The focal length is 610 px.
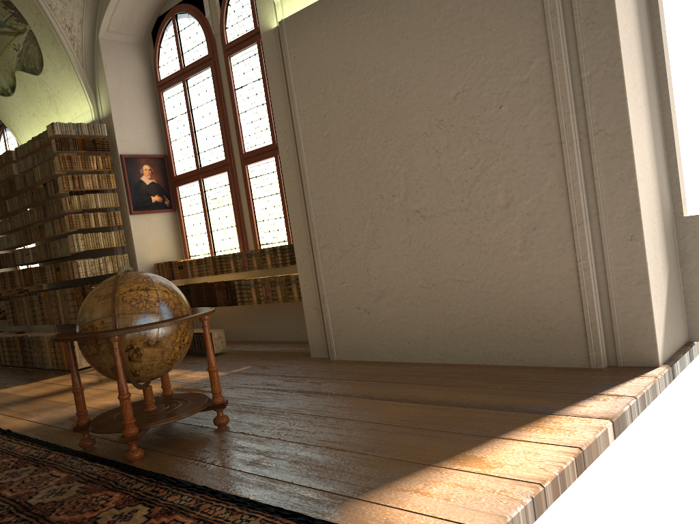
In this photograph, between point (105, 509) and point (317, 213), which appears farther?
point (317, 213)

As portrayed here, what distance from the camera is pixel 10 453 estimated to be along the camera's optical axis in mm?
5111

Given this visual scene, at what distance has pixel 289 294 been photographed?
8.04 m

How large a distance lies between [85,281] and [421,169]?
25.5 feet

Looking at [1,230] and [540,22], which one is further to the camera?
[1,230]

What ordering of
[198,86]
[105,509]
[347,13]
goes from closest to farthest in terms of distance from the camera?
1. [105,509]
2. [347,13]
3. [198,86]

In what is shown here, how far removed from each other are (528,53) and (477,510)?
3.82 metres

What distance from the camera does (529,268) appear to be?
5.37 meters

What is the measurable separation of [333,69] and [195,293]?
14.7ft

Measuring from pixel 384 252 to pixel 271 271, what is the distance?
126 inches

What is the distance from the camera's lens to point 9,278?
1134 centimetres

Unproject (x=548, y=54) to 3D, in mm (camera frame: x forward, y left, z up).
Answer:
(4994, -1642, 1815)

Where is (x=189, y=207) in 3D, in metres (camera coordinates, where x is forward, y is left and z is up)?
(10.38, 2.75, 1.15)

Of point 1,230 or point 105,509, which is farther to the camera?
point 1,230

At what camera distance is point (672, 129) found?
17.6 feet

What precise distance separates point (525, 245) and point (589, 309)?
2.52 feet

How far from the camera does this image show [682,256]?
5449 mm

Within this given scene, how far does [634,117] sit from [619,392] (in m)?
2.18

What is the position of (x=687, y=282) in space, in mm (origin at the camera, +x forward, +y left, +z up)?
(5455, -3042, -72)

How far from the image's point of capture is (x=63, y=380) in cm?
866

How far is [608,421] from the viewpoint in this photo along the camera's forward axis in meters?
3.83

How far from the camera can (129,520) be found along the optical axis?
335 centimetres

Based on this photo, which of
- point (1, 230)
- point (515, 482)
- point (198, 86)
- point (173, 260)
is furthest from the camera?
point (1, 230)
